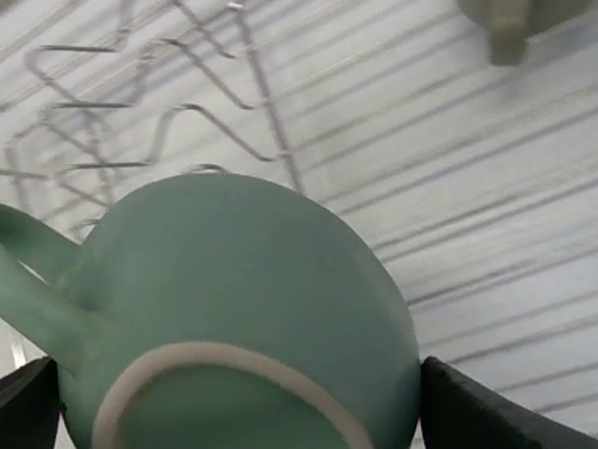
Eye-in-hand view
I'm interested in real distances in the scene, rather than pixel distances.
The distance of the spot at pixel (262,268) from the spot at pixel (262,287) is about 4 millimetres.
Measured from the camera, the spot at pixel (129,219) is 118 millimetres away.
As for the spot at pixel (262,287) and the spot at pixel (565,183), the farther away is the spot at pixel (565,183).
From the lens, the spot at pixel (262,268) is about 107 millimetres away.
In camera coordinates, the spot at pixel (569,113) has a depth of 294 millimetres.
Relative to the camera, the spot at pixel (404,113) sits at a depth of 319 millimetres.
The distance from the camera to the spot at pixel (542,310) is 287 millimetres.
